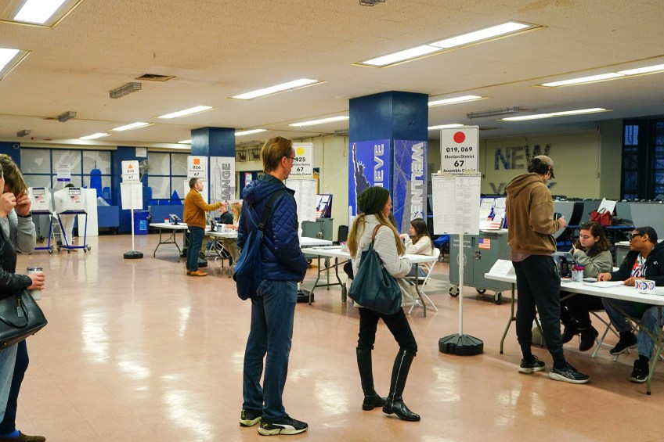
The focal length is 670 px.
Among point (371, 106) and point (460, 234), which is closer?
point (460, 234)

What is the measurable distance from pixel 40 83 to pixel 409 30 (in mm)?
5898

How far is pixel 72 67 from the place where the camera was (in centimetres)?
830

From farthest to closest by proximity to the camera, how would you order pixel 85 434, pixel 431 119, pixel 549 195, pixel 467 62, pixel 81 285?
1. pixel 431 119
2. pixel 81 285
3. pixel 467 62
4. pixel 549 195
5. pixel 85 434

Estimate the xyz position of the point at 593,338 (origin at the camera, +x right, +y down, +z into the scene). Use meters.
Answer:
(2.39, 1.07, 6.14)

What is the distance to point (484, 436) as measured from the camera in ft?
13.3

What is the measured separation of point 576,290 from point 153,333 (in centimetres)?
407

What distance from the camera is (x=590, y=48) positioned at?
7.05 meters

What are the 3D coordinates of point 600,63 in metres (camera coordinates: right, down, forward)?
(3.14, -1.84, 7.85)

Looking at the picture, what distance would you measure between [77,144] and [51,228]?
678 cm

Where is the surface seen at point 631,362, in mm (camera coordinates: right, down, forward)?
(2618, 1240, 5878)

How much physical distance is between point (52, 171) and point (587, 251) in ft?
64.6

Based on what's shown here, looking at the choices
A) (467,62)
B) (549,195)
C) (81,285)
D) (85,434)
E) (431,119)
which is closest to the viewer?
(85,434)

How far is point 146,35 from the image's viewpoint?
649 cm

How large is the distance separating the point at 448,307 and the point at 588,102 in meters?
5.01

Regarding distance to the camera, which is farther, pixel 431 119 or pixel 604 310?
pixel 431 119

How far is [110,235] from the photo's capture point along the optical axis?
71.0ft

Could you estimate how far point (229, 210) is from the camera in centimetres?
1341

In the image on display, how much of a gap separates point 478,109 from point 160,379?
8895 millimetres

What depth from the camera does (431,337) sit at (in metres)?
6.76

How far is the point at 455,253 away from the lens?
8.52m

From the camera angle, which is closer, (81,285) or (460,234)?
(460,234)

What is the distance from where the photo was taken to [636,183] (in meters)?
14.7
